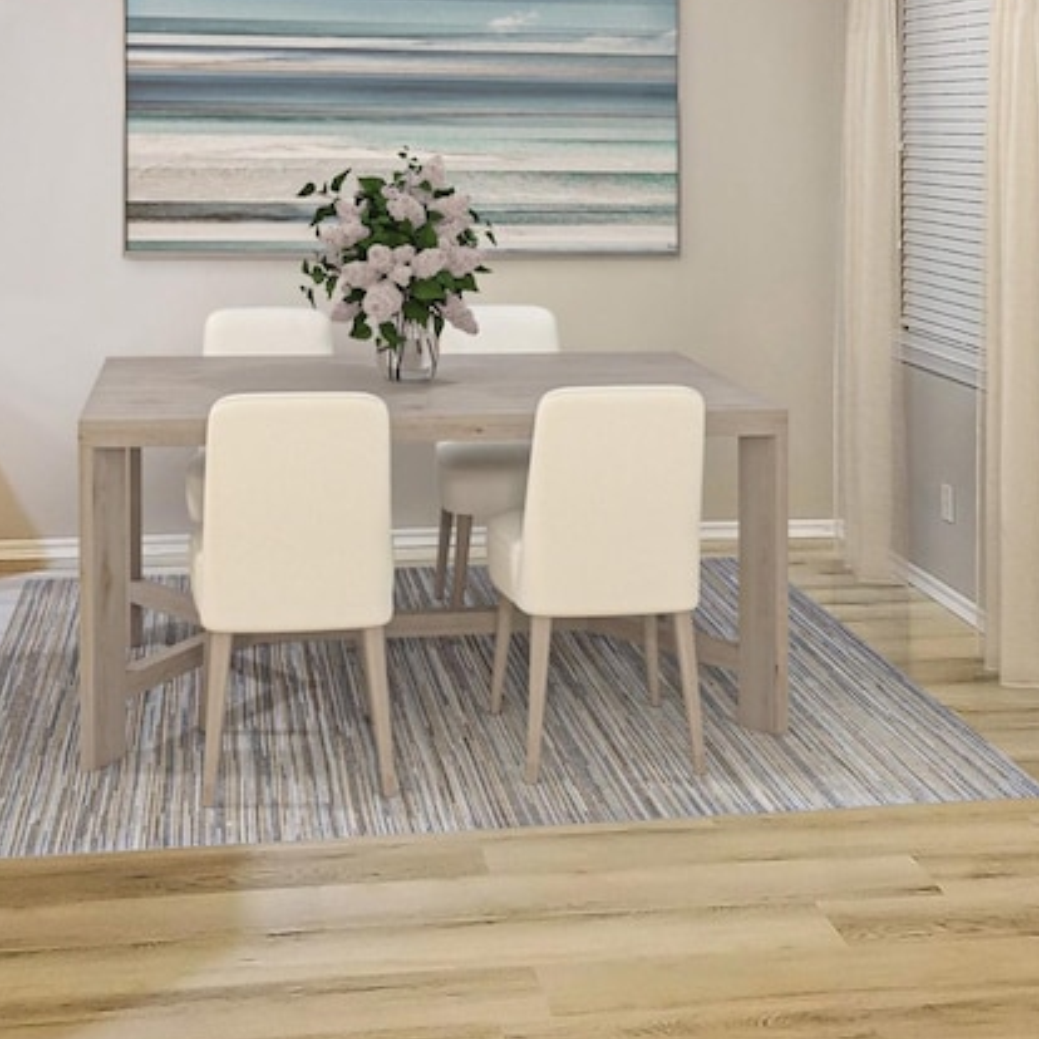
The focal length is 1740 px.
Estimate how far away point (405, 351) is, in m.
4.68
